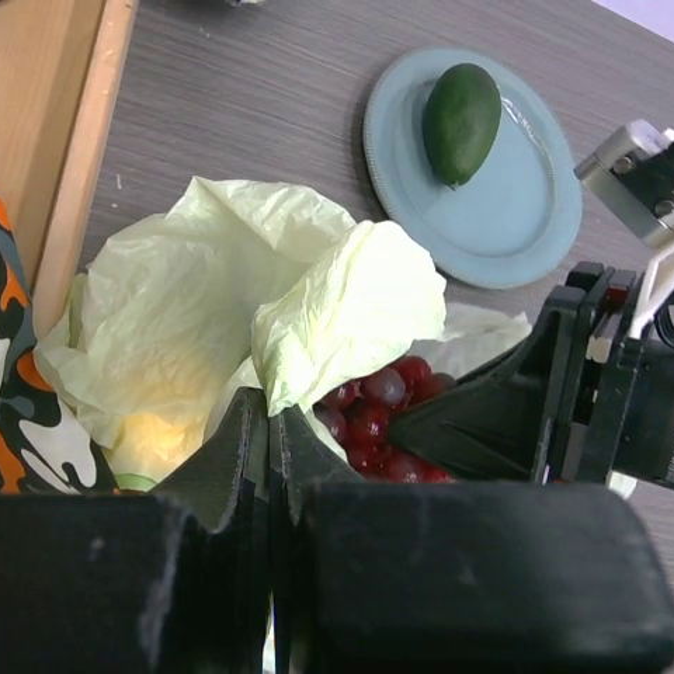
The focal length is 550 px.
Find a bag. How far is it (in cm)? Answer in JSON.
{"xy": [179, 302], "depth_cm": 21.9}
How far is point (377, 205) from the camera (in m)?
0.437
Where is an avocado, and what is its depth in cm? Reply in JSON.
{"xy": [461, 121], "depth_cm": 41.9}
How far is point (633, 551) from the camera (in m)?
0.032
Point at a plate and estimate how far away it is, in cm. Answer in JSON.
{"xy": [530, 225], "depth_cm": 47.7}
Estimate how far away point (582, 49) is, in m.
0.564
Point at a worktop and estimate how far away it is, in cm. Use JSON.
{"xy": [249, 98], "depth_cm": 41.8}
